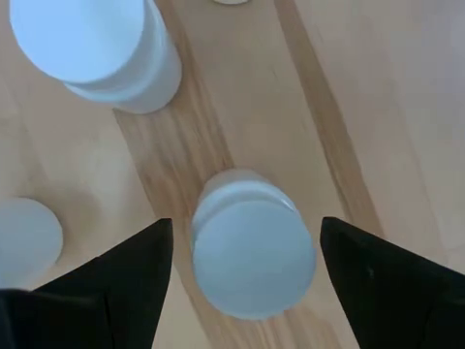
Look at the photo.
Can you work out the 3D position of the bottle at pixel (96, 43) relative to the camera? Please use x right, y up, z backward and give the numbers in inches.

[-1.3, 1.4, -3.2]

